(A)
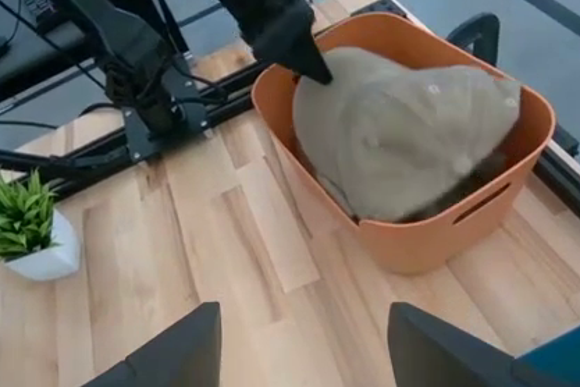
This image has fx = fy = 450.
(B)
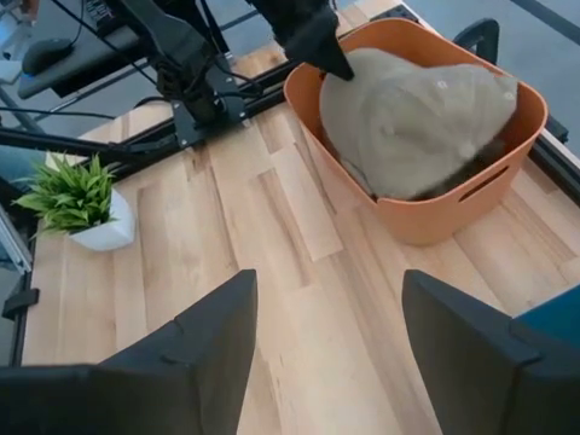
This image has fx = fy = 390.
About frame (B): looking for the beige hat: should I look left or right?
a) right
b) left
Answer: a)
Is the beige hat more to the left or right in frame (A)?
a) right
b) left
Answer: a)
